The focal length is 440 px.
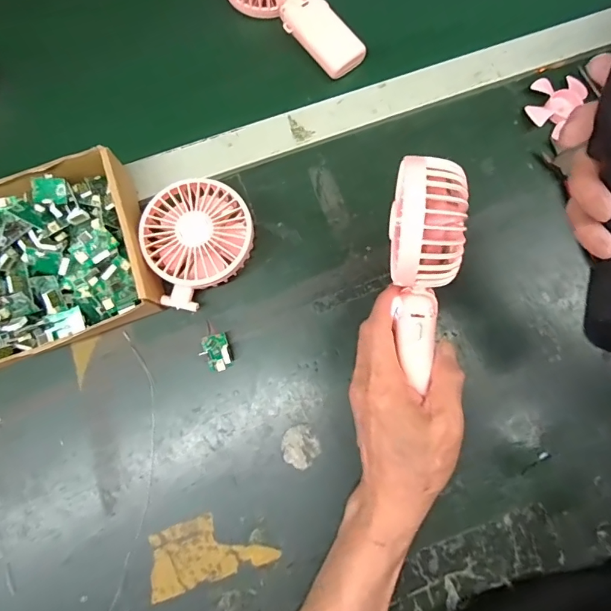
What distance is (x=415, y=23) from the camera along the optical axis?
24.72 inches

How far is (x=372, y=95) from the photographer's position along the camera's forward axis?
40.7 cm

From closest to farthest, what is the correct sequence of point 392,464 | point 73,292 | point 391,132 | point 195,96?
point 392,464 < point 73,292 < point 391,132 < point 195,96

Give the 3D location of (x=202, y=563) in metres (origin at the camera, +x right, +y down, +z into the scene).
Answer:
(-0.075, 0.186, 0.362)

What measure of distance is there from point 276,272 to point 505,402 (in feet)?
0.718

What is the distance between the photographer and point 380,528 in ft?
1.002

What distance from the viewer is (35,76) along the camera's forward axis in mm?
444

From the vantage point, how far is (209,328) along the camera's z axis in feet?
1.225

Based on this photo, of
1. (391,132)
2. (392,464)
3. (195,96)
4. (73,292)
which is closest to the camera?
(392,464)

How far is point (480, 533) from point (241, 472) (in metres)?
0.189

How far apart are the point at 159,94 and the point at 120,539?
46.4 cm

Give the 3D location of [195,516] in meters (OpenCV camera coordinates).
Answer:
(-0.083, 0.157, 0.371)

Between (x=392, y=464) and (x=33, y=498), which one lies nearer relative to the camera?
(x=392, y=464)

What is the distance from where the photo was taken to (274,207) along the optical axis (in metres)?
0.398

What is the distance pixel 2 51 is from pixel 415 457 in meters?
0.533

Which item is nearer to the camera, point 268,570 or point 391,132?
point 268,570

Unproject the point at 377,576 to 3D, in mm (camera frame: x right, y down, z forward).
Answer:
(46, 165, 303)

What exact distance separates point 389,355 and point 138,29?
1.567ft

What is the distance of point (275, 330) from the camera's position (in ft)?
1.259

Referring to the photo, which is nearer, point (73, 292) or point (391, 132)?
point (73, 292)

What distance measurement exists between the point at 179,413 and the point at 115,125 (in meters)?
0.347

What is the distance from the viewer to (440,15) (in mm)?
611

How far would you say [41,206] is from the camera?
14.00 inches
